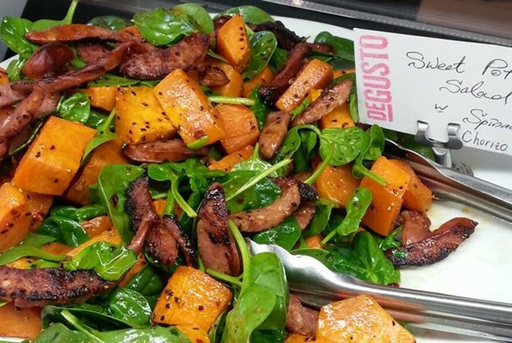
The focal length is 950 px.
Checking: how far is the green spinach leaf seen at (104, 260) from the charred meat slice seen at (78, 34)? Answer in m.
Approx. 0.174 m.
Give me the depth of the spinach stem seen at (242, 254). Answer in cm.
Approx. 48.5 cm.
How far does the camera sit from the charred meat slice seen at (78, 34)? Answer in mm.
Approx. 597 mm.
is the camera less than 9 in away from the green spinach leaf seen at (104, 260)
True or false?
False.
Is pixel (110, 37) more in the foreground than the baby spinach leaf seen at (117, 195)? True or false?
False.
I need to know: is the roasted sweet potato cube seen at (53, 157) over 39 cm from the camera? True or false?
True.
